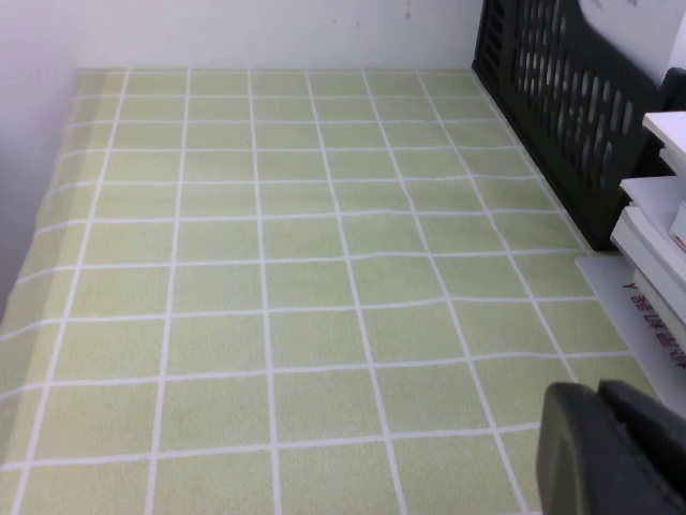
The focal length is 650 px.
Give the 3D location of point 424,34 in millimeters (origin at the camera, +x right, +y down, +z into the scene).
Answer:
(71, -202, 579)

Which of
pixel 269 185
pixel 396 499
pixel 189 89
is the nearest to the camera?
pixel 396 499

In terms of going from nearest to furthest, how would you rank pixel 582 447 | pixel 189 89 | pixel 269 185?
pixel 582 447
pixel 269 185
pixel 189 89

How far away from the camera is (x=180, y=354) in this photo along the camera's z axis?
31.2 centimetres

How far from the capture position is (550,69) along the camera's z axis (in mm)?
455

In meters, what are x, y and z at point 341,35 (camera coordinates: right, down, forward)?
(-0.003, -0.198, 0.570)

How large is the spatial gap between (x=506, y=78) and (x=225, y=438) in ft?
1.249

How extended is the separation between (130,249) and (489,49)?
1.161ft

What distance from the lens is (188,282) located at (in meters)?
0.353

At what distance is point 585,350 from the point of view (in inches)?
13.30

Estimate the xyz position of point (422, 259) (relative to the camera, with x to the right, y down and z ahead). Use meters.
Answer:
(0.046, -0.002, 0.384)

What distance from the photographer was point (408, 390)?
0.307m

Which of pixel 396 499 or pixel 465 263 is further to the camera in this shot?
pixel 465 263

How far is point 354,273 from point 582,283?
13.2 cm

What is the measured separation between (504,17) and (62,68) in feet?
1.202

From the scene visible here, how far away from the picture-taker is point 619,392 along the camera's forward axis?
108 mm

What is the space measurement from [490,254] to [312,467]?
0.182 meters

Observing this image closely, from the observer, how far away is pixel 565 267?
0.389 meters

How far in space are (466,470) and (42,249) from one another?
0.257 metres

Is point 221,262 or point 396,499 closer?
point 396,499

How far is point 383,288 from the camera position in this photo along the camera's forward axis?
0.361 m

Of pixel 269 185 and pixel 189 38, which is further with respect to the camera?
pixel 189 38

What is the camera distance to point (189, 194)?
41.8cm
